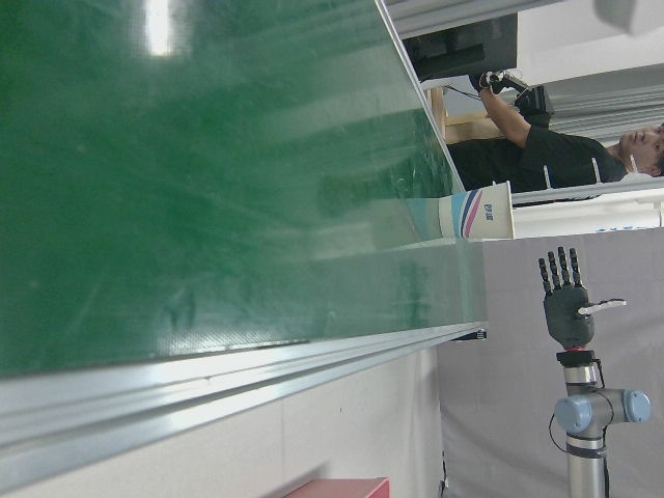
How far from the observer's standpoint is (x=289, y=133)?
0.631ft

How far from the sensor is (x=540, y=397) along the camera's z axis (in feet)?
4.97

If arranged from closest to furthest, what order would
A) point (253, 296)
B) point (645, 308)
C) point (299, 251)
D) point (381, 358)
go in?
point (253, 296) → point (299, 251) → point (381, 358) → point (645, 308)

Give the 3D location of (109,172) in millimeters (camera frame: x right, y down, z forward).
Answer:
(-51, -17, 109)

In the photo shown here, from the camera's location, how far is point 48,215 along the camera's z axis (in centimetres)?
9.5

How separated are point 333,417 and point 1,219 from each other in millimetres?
707

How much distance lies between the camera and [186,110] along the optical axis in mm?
132

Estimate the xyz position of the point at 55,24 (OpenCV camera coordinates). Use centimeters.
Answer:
(-5.8, -4.7, 10.0)

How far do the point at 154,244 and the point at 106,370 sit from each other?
0.104ft

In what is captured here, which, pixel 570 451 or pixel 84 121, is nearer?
pixel 84 121

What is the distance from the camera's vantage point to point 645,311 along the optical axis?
4.727 feet

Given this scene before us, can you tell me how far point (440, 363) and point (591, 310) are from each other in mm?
572

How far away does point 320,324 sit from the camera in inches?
8.04

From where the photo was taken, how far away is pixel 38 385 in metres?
0.09

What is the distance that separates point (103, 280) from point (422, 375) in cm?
136.8

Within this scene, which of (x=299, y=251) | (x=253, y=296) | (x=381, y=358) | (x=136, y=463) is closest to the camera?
(x=253, y=296)

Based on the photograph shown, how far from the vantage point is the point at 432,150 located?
0.59 meters

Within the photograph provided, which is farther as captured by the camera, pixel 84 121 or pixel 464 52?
pixel 464 52

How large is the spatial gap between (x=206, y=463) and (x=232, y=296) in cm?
36.1

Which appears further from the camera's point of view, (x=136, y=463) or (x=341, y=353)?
(x=136, y=463)

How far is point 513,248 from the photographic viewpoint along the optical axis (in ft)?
5.25

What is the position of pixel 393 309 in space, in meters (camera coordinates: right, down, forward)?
(0.042, 0.042, 0.331)

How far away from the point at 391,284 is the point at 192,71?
8.81 inches
